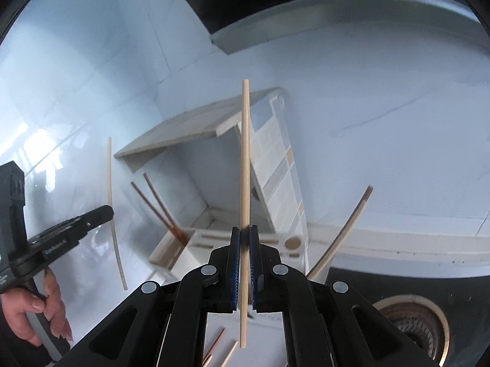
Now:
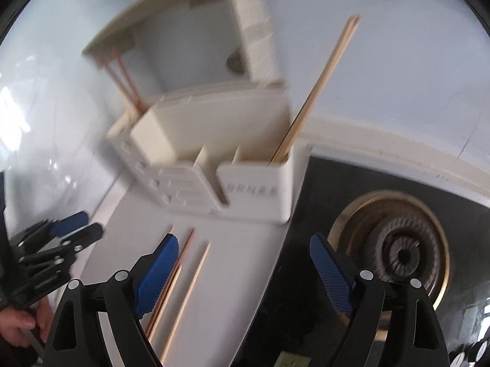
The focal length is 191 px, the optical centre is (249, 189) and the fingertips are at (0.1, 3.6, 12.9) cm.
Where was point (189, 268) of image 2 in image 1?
[217, 358]
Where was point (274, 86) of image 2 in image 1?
[292, 245]
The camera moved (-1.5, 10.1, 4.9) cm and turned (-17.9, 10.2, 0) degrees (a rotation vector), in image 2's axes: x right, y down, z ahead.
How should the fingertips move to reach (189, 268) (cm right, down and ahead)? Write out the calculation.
In image 1: (217, 358)
Lens distortion: too large to triangulate
Estimated depth ≈ 25.2 cm
Right of the camera ≈ -8.9 cm
Down from the camera ≈ 11.6 cm
From the fingertips = (right, down, depth) - fingertips = (-8.9, 11.6, 25.2) - (0.1, 3.6, 12.9) = (-9.0, 8.0, 12.3) cm
Between the fingers? no
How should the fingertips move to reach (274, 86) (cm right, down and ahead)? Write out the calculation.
In image 1: (292, 245)
Lens distortion: too large to triangulate
Estimated depth ≈ 16.7 cm
Right of the camera ≈ 2.5 cm
Down from the camera ≈ -10.1 cm
From the fingertips = (right, down, depth) - fingertips = (2.5, -10.1, 16.7) - (0.1, 3.6, 12.9) = (2.4, -13.7, 3.8) cm
Between the fingers? no
